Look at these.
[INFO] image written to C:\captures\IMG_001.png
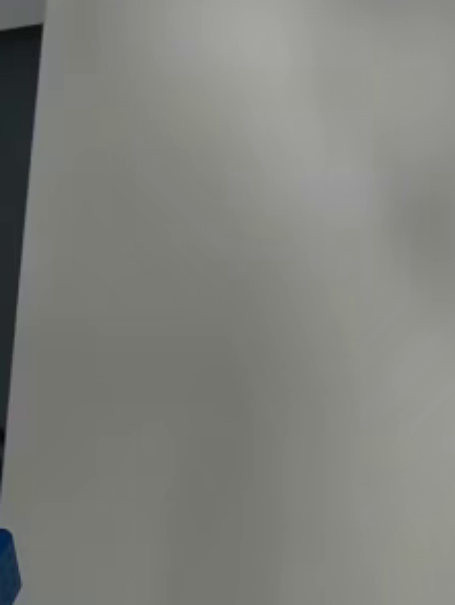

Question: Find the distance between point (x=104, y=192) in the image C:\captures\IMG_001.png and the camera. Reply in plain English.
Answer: Point (x=104, y=192) in the image C:\captures\IMG_001.png lies at roughly 617 mm from the camera.

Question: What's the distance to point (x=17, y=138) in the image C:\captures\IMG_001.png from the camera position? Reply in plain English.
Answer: The z-distance from the camera to point (x=17, y=138) in the image C:\captures\IMG_001.png is 1759 mm.

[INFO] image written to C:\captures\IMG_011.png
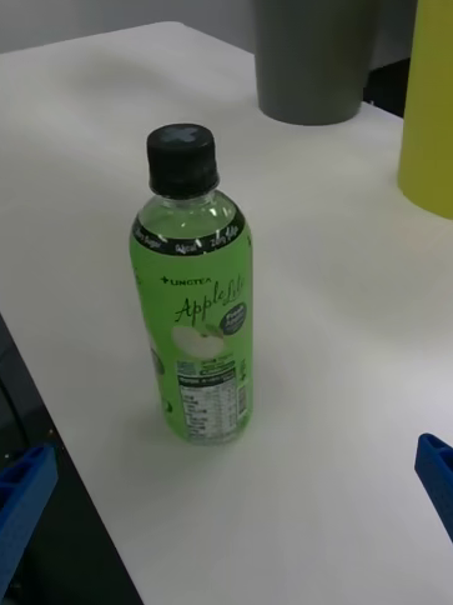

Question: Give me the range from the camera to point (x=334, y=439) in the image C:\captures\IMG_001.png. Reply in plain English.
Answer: As far as I can tell, point (x=334, y=439) in the image C:\captures\IMG_001.png is 471 mm from the camera.

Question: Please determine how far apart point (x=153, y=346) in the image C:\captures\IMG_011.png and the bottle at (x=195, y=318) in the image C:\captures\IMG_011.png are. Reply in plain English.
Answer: The 3D distance between point (x=153, y=346) in the image C:\captures\IMG_011.png and the bottle at (x=195, y=318) in the image C:\captures\IMG_011.png comes to 46 mm.

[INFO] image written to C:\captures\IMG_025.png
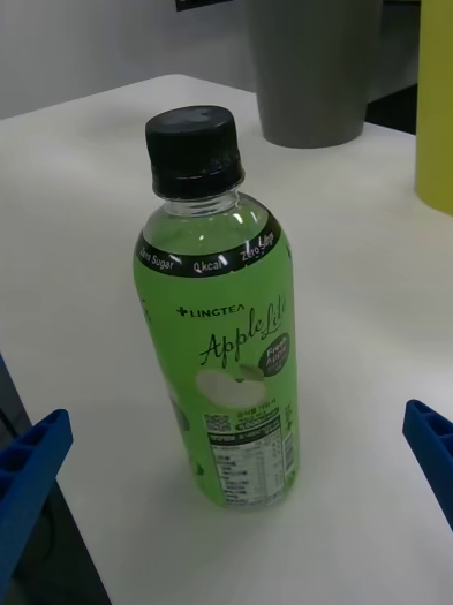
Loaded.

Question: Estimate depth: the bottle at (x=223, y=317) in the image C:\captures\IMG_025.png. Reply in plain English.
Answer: The camera sees the bottle at (x=223, y=317) in the image C:\captures\IMG_025.png at a depth of 160 mm.

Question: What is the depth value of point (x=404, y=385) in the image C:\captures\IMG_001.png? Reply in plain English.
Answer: Point (x=404, y=385) in the image C:\captures\IMG_001.png lies at roughly 485 mm from the camera.

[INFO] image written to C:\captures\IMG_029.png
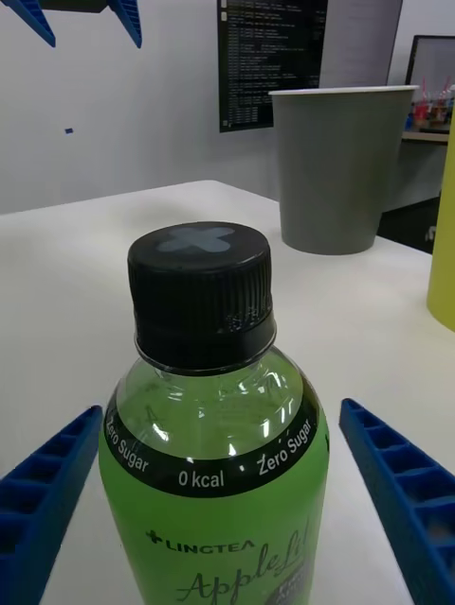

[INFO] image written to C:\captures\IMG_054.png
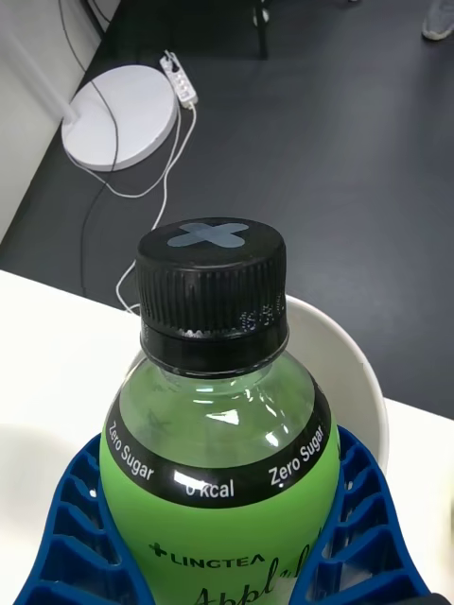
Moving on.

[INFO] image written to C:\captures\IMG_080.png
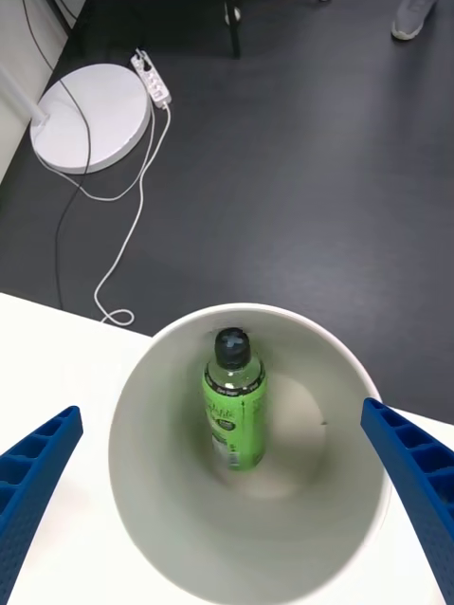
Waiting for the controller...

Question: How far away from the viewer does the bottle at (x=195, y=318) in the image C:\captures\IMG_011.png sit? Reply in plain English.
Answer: The bottle at (x=195, y=318) in the image C:\captures\IMG_011.png is at a depth of 247 mm.

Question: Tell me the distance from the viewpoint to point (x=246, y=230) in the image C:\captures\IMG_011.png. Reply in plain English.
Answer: Point (x=246, y=230) in the image C:\captures\IMG_011.png lies at roughly 244 mm from the camera.

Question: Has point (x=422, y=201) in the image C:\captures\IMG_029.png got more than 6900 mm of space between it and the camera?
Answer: no

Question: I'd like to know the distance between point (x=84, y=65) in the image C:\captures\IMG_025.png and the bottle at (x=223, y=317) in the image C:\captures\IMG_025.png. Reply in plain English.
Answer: As the crow flies, point (x=84, y=65) in the image C:\captures\IMG_025.png to the bottle at (x=223, y=317) in the image C:\captures\IMG_025.png is 1924 mm.

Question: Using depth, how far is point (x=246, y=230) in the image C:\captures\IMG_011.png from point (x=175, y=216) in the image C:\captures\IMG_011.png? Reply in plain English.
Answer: A straight line from point (x=246, y=230) in the image C:\captures\IMG_011.png to point (x=175, y=216) in the image C:\captures\IMG_011.png would be 38 mm long.

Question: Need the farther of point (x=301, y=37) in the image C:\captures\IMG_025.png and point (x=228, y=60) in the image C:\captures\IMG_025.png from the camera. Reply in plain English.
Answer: Comparing how far point (x=301, y=37) in the image C:\captures\IMG_025.png and point (x=228, y=60) in the image C:\captures\IMG_025.png are from the camera, the farther is point (x=228, y=60) in the image C:\captures\IMG_025.png.

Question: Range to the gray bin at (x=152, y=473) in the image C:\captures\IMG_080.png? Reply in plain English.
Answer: In camera coordinates, the gray bin at (x=152, y=473) in the image C:\captures\IMG_080.png has a depth of 330 mm.

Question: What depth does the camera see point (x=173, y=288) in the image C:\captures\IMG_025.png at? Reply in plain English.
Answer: The estimated depth of point (x=173, y=288) in the image C:\captures\IMG_025.png from the camera is 157 mm.

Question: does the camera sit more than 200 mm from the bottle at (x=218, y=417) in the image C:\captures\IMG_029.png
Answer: no

